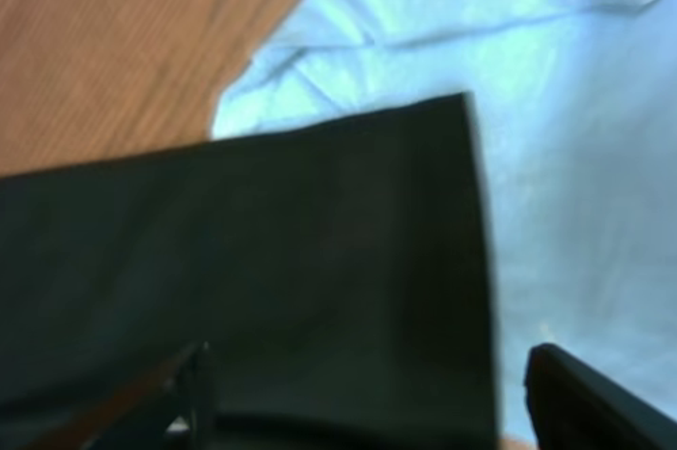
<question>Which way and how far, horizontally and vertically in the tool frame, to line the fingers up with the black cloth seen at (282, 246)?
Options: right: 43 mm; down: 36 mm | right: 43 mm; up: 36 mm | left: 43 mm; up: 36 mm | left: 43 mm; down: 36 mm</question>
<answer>left: 43 mm; down: 36 mm</answer>
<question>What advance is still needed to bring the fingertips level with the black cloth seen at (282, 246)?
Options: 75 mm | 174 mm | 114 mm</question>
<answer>114 mm</answer>
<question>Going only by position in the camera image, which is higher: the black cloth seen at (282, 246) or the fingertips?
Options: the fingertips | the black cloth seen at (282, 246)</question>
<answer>the black cloth seen at (282, 246)</answer>
